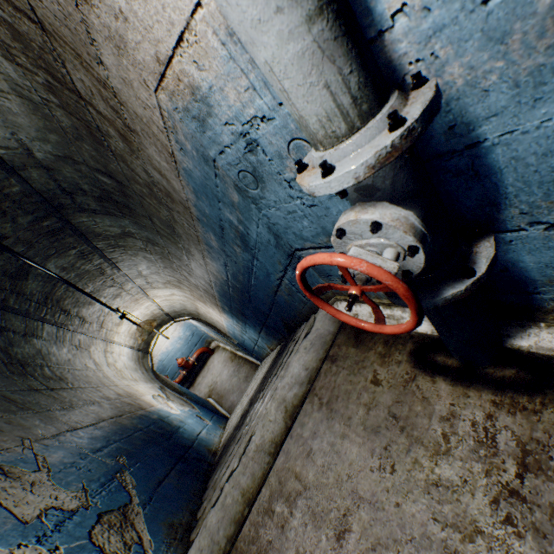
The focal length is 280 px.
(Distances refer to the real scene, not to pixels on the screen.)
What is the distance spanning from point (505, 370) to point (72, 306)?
388 centimetres

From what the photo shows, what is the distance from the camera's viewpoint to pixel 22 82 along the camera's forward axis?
1.43 meters

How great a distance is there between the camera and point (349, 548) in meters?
1.09

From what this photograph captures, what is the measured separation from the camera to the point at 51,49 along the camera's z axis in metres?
1.24

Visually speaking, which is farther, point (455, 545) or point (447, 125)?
point (455, 545)

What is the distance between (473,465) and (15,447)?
2294 mm

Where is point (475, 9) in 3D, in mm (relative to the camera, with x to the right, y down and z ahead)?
(368, -496, 513)

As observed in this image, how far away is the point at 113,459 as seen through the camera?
209 centimetres

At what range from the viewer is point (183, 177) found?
5.26ft

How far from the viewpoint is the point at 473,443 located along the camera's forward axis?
1049mm

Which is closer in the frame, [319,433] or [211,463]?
[319,433]

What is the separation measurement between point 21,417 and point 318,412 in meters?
2.01

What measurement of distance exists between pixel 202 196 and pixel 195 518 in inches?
88.9

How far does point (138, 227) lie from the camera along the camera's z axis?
2.75 m

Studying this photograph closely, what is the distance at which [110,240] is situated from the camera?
292cm

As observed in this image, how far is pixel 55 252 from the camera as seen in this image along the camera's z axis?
8.53ft

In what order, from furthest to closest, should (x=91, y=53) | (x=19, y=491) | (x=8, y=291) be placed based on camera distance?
(x=8, y=291)
(x=19, y=491)
(x=91, y=53)

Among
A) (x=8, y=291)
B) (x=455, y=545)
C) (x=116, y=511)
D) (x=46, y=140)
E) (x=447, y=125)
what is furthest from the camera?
(x=8, y=291)

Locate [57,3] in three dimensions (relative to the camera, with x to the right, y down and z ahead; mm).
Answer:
(-811, -1012, 1023)

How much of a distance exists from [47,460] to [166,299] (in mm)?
3514

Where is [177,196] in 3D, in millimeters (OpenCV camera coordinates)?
(-674, -539, 1866)

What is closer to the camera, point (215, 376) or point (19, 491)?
point (19, 491)

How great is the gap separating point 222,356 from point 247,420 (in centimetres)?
745
